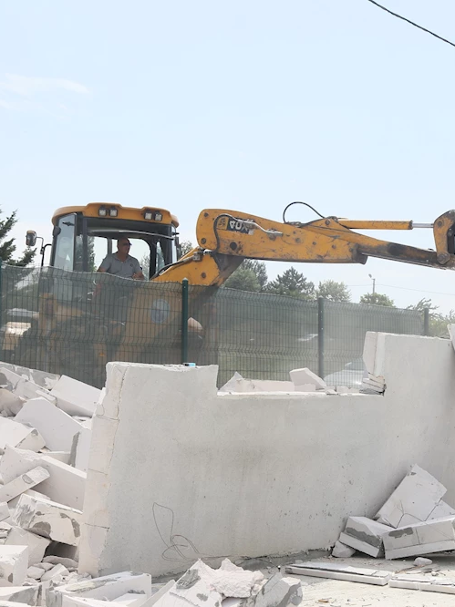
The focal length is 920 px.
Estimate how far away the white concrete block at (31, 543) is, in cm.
595.7
